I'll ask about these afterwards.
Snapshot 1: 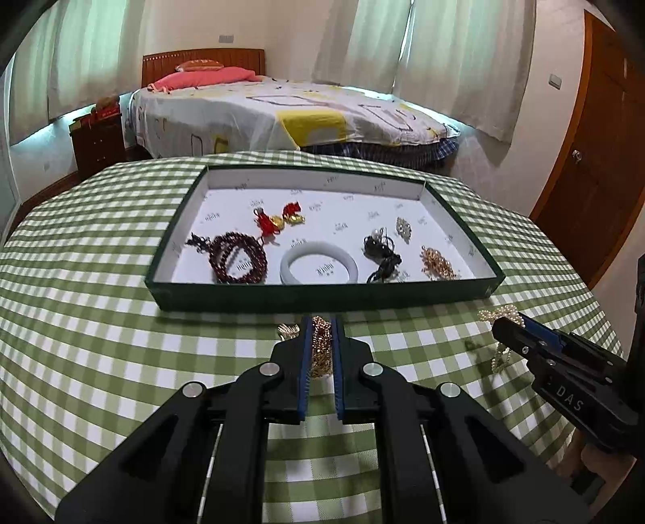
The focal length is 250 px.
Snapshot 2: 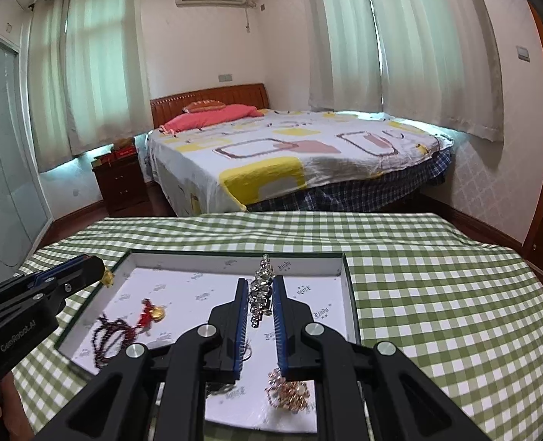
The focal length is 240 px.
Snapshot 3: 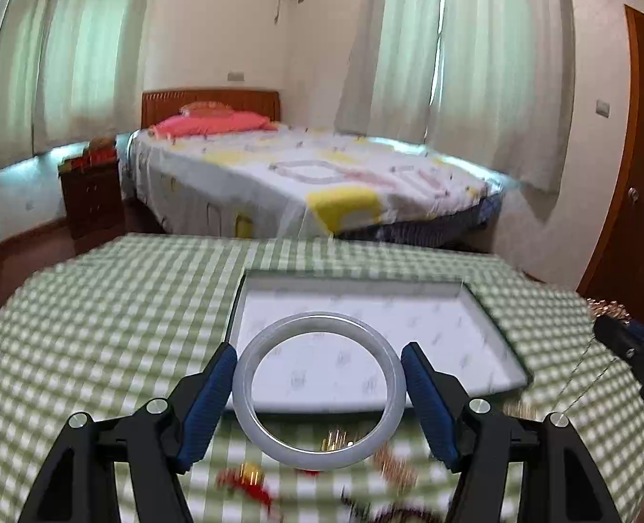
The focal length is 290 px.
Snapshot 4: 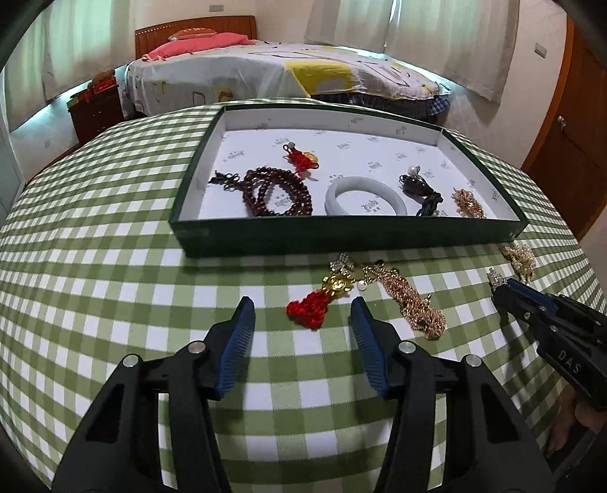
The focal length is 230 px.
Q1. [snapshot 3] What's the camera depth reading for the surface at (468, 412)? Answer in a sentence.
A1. I'd estimate 6.5 cm.

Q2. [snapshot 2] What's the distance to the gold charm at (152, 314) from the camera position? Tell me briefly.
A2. Roughly 24.9 cm.

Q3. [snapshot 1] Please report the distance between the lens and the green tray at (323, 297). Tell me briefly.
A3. About 18.0 cm from the camera.

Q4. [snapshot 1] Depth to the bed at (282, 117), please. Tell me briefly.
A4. Close to 46.7 cm.

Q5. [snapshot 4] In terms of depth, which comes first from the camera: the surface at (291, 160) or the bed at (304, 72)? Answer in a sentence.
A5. The surface at (291, 160) is closest.

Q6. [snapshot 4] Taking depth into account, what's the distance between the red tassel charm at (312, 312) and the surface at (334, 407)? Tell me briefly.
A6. Estimated: 5.3 cm.

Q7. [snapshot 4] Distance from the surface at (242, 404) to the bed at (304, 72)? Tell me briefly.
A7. Somewhere around 55.6 cm.

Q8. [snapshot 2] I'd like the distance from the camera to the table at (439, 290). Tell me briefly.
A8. Estimated at 24.8 cm.

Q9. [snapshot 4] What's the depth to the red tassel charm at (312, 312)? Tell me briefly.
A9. About 12.3 cm from the camera.

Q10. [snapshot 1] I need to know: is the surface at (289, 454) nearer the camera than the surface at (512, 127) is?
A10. Yes

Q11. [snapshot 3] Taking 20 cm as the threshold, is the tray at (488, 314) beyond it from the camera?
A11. Yes

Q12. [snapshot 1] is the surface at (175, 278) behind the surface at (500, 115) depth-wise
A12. No

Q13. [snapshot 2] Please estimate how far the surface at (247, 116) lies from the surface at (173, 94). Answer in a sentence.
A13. I get 91.0 cm.

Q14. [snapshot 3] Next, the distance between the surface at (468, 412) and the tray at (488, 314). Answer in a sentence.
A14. It comes to 34.9 cm.

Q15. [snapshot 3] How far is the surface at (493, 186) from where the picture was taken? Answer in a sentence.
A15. It's about 147.1 cm away.

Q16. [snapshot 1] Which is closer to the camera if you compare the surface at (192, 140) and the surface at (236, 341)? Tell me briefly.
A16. The surface at (236, 341), I think.

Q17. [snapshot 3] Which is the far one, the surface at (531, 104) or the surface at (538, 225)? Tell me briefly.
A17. The surface at (538, 225).

